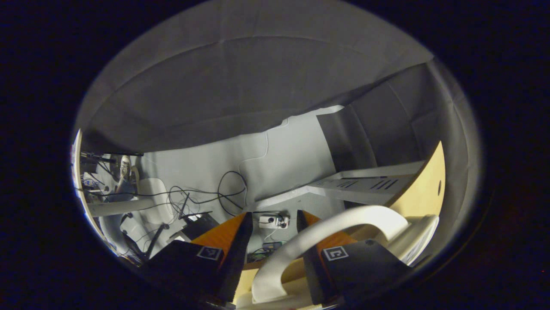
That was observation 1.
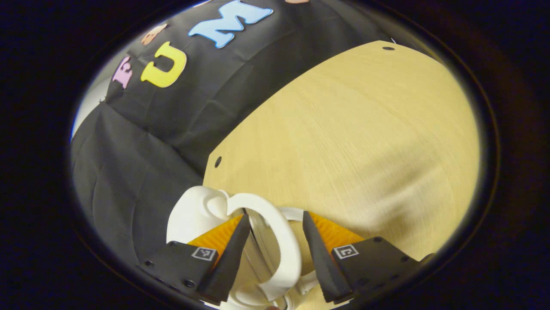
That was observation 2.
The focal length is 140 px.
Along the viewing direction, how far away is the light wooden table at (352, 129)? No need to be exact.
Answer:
About 7 in
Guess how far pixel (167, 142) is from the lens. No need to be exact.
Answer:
About 40 in
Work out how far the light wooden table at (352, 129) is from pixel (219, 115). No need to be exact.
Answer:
About 32 in
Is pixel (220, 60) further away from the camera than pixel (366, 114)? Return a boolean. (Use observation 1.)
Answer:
False
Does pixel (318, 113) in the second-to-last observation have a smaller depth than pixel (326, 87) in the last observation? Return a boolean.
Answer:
False
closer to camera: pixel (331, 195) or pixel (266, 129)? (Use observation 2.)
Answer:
Pixel (331, 195)
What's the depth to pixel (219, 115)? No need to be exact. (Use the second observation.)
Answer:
About 32 in
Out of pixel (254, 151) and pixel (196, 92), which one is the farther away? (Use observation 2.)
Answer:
Pixel (196, 92)
